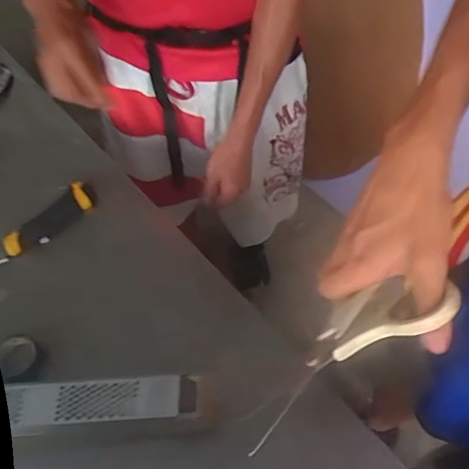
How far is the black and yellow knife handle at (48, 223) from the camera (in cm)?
66.7
